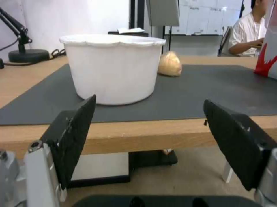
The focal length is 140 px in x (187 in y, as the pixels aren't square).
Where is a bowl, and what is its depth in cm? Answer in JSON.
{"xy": [113, 69], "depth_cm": 26.7}
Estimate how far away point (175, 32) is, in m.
2.762
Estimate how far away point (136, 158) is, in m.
1.253
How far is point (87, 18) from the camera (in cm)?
76.4
